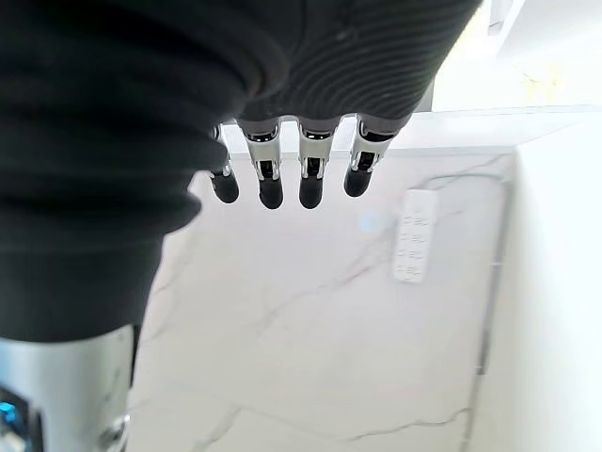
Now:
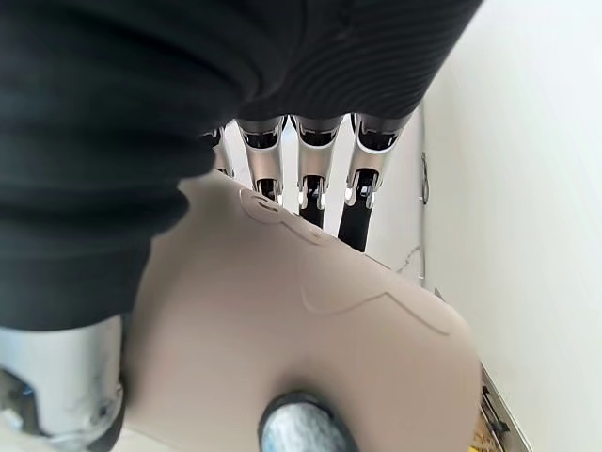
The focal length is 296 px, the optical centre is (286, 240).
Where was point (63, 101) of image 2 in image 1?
on the gripper
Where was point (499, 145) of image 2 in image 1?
[516, 360]
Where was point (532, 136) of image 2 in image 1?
[534, 375]
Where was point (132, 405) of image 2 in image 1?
out of view
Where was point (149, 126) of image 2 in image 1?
on the gripper
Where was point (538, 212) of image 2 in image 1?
[524, 438]
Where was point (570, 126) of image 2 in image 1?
[552, 393]
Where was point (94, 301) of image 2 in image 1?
on the gripper
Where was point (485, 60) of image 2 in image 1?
[523, 285]
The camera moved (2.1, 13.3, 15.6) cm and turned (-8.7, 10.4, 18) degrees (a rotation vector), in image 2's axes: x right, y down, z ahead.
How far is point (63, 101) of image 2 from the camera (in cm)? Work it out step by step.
Same point in image 1: it moves with the camera, so can't triangulate
Estimated depth ≈ 4.3 cm
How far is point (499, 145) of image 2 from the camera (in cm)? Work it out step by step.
Same point in image 1: (516, 360)
Lens distortion: small
Without the rotation = (516, 360) rotated by (8.7, -10.4, -18) degrees = (450, 243)
Shift in y = 243 - 145 = 98 px
Pixels from centre = 243 - 240 = 3 px
Depth = (focal length · move down - pixels from centre · move ahead) / shift = (296 · 13.3 - 3 · 15.6) / 98 = (3936.8 - 46.8) / 98 = 3890 / 98 = 39.7 cm
